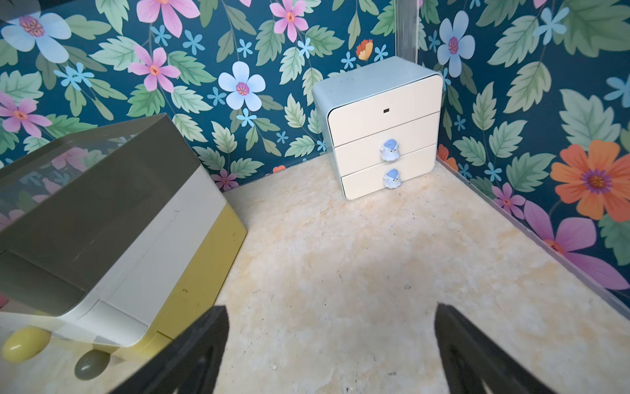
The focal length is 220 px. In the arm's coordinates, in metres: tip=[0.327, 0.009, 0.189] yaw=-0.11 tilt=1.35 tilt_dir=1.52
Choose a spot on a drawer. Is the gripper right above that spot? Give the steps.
Drawer: pixel (357, 155)
Spot straight below the gripper: below the image
Offset right in the image ≈ 0.028 m
Offset up in the image ≈ 0.268 m
Image right, in the arm's axes = (cos(yaw), sin(yaw)) = (cos(-0.11), sin(-0.11)) = (0.994, -0.110)
Image up, in the arm's axes = (-sin(yaw), cos(yaw)) = (0.110, 0.994)
Move = offset right · image right + offset up · image up = 0.028 · (0.994, -0.110) + 0.268 · (0.110, 0.994) = (0.057, 0.263) m
Target = tip + move = (0.327, 0.009) + (0.057, 0.263) = (0.384, 0.272) m
Length of the move = √(0.057² + 0.263²) = 0.269 m
Lined up (within 0.02 m)? 0.269 ≥ 0.02, so no
